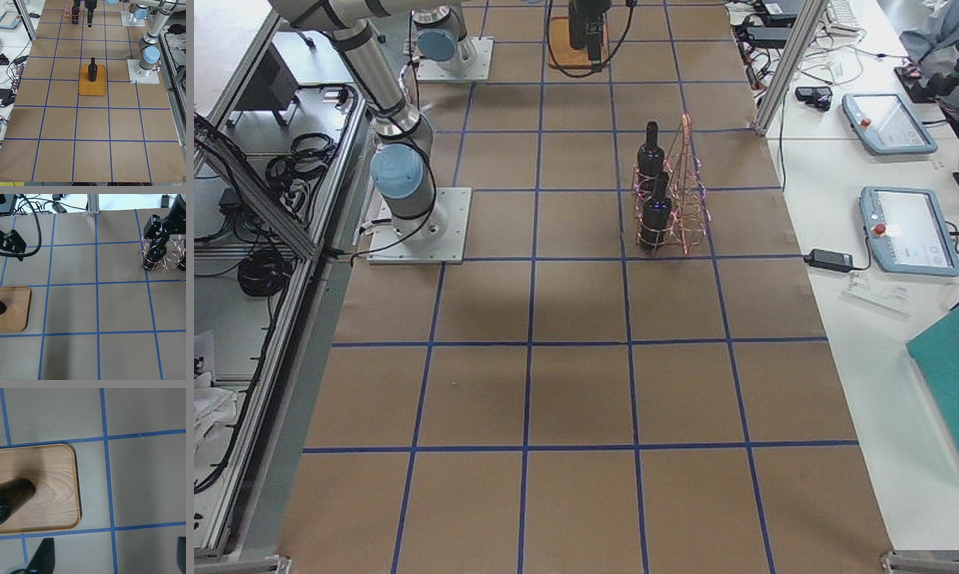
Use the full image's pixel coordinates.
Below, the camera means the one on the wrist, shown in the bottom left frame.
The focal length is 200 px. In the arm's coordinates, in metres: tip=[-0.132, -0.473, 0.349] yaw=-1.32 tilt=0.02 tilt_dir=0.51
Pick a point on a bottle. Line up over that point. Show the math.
Bottle: pixel (2, 502)
Spot straight below the gripper: (105, 480)
Offset right in the picture ~ -0.190 m
Offset up in the picture ~ -0.015 m
Picture right, in the arm's axes = (cos(yaw), sin(yaw)) = (cos(-1.32), sin(-1.32)) = (0.248, -0.969)
Picture up, in the arm's axes = (-sin(yaw), cos(yaw)) = (0.969, 0.248)
Move = offset right * picture right + offset up * picture up = -0.190 * (0.248, -0.969) + (-0.015) * (0.969, 0.248) = (-0.062, 0.180) m
New position = tip + move = (-0.132, -0.473) + (-0.062, 0.180) = (-0.194, -0.293) m
Length of the move = sqrt((-0.062)**2 + 0.180**2) = 0.190 m
Lined up already (within 0.02 m)? 0.190 >= 0.02, so no
